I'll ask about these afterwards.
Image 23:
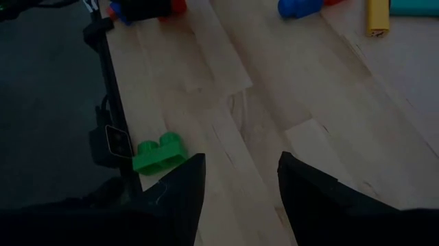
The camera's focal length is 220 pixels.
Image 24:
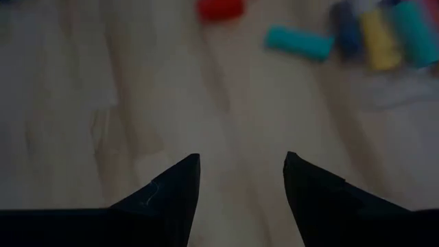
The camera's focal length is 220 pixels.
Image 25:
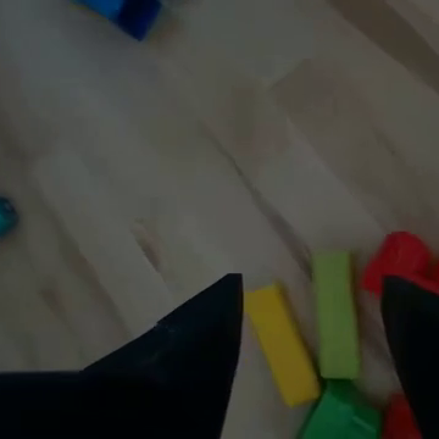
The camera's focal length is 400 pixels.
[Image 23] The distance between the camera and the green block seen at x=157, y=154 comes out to 27.4 cm.
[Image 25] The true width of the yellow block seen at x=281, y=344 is 2.6 cm.
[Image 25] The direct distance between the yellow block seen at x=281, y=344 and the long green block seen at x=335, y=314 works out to 3.9 cm.
